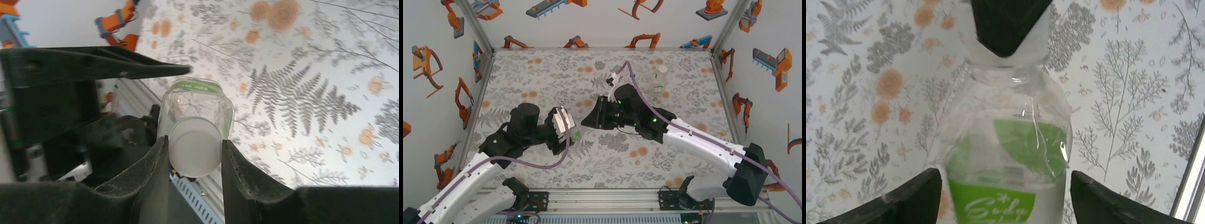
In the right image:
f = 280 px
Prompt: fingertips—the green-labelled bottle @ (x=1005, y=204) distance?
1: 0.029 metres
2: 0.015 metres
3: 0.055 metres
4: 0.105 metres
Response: 1

